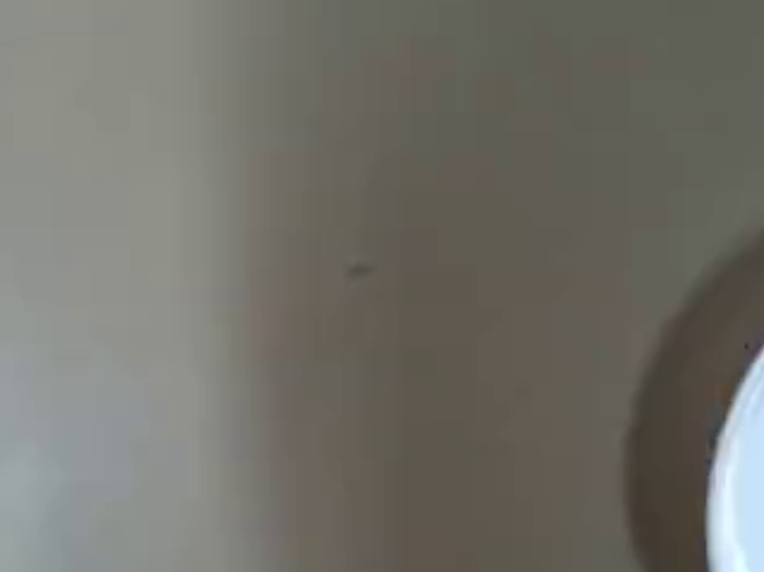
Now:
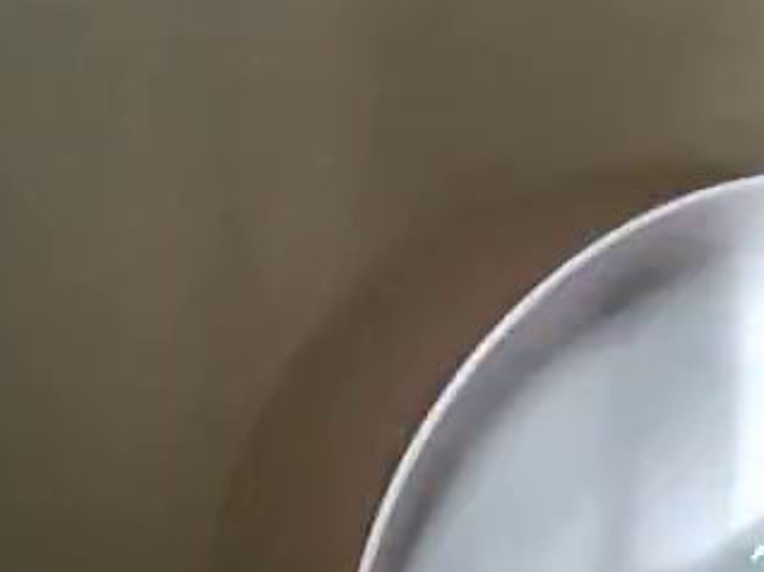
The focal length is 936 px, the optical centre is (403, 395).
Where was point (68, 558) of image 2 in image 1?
[630, 428]
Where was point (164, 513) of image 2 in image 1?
[677, 410]
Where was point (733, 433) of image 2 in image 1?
out of view
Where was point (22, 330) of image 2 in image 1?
[624, 315]
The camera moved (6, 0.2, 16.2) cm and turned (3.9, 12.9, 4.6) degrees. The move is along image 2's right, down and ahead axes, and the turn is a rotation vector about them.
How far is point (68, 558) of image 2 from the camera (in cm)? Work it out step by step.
In image 1: (630, 428)
Lens distortion: small
Without the rotation = (630, 428) rotated by (-3.9, -12.9, -4.6) degrees = (420, 481)
Shift in x = 420 - 68 = 352 px
Pixels from centre = 420 - 403 = 17 px
Depth = (focal length · move right - pixels from centre · move ahead) / shift = (936 · 6 - 17 · 16.2) / 352 = (5616 - 275.4) / 352 = 5340.6 / 352 = 15.2 cm
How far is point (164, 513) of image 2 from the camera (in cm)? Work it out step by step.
In image 1: (677, 410)
Lens distortion: small
Without the rotation = (677, 410) rotated by (-3.9, -12.9, -4.6) degrees = (462, 459)
Shift in x = 462 - 164 = 298 px
Pixels from centre = 462 - 403 = 59 px
Depth = (focal length · move right - pixels from centre · move ahead) / shift = (936 · 6 - 59 · 16.2) / 298 = (5616 - 955.8) / 298 = 4660.2 / 298 = 15.6 cm
